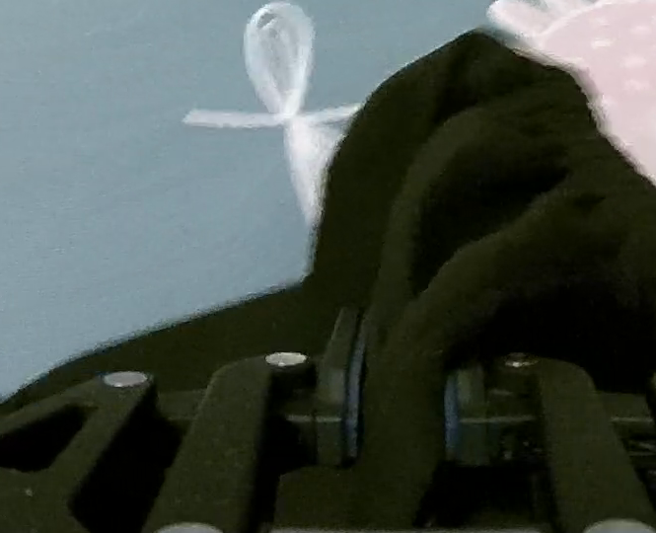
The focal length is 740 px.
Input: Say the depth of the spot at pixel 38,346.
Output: 0.281 m.
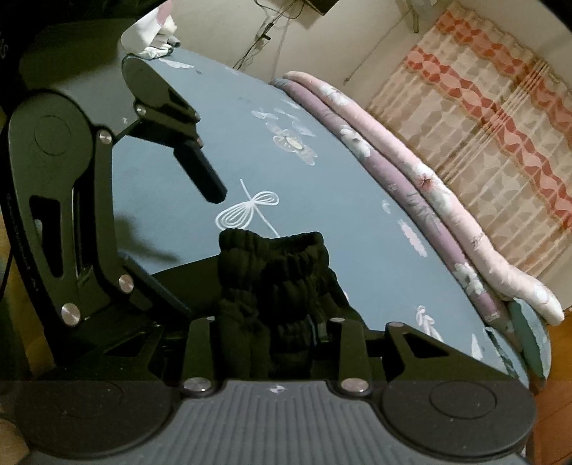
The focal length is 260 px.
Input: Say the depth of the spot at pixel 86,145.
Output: 0.081 m.
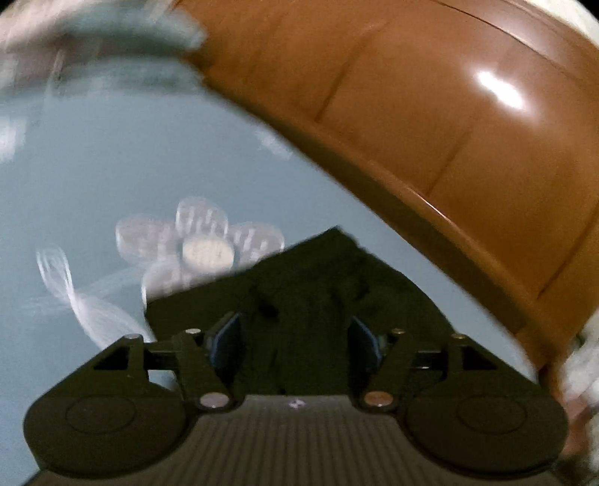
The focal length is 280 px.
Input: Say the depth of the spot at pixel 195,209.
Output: 0.277 m.
